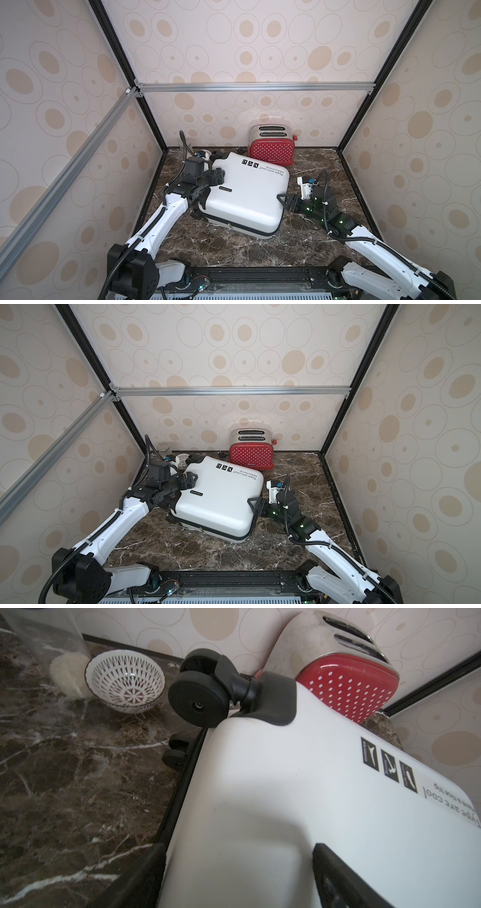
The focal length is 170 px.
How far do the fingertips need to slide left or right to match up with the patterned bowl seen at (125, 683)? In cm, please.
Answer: 21.1 centimeters left
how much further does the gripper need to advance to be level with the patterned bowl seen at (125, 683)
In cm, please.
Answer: 27.6 centimeters
